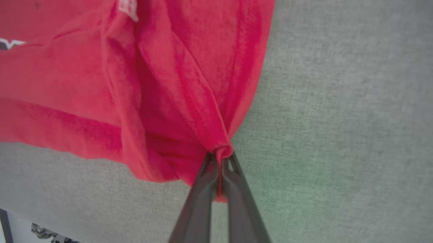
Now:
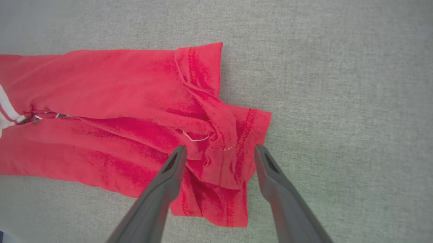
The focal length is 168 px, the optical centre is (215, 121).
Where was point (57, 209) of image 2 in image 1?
[16, 176]
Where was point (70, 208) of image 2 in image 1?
[29, 175]
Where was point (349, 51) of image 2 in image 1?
out of view
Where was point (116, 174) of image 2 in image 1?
[62, 135]
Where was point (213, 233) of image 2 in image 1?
hidden
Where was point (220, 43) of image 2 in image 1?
out of view
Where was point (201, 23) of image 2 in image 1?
out of view
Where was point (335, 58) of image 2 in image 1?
out of view
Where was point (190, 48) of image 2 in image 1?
out of view
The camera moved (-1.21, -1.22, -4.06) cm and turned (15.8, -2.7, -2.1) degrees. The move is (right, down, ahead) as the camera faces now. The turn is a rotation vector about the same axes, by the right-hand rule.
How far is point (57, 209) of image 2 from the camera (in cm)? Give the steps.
Same point in image 1: (16, 176)
Lens distortion: too large to triangulate
Estimated depth ≈ 19.1 cm
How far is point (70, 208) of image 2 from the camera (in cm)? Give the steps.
Same point in image 1: (29, 175)
Lens distortion: too large to triangulate
Estimated depth ≈ 18.5 cm
